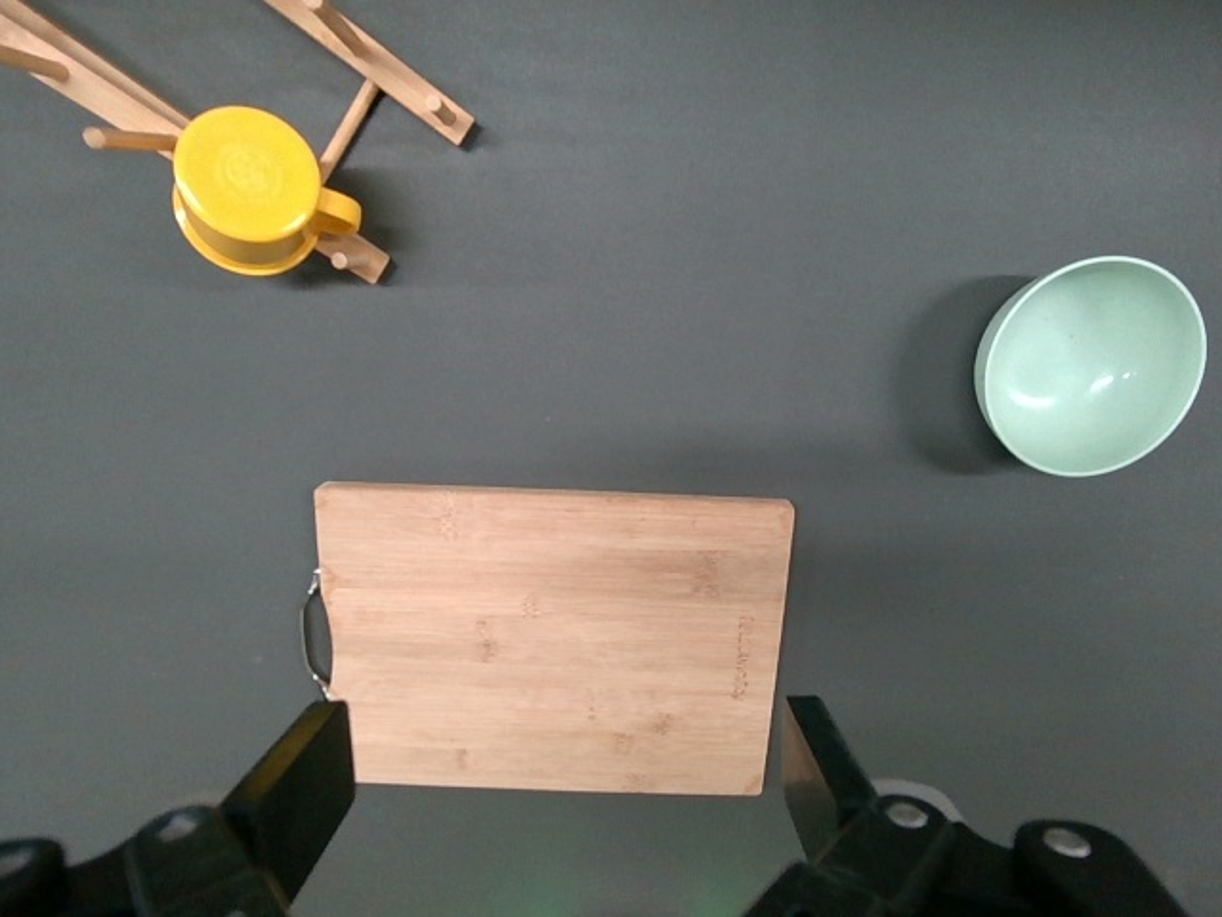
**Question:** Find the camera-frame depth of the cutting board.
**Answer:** 538 mm.

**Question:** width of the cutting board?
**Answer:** 326 mm.

